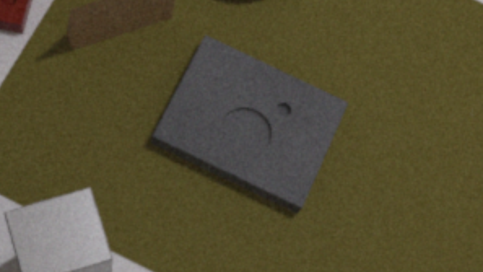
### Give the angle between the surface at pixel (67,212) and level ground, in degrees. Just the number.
0

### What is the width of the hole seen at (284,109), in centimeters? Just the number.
1.0

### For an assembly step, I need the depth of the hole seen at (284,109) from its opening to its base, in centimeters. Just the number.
0.4

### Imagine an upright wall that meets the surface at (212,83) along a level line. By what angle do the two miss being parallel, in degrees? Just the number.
90

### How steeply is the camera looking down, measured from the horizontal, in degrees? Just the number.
68

